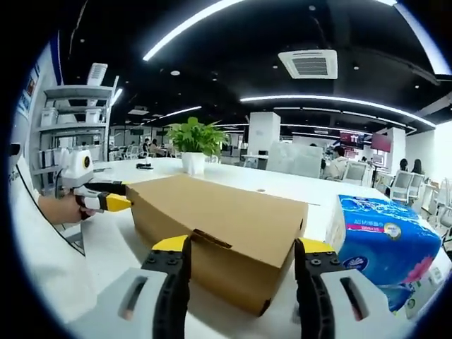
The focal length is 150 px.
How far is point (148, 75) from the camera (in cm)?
255.6
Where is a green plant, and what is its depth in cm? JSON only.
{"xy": [195, 137], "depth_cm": 78.5}
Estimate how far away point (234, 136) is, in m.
5.522
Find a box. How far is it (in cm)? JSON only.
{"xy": [244, 232], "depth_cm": 11.7}
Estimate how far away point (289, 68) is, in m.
2.124
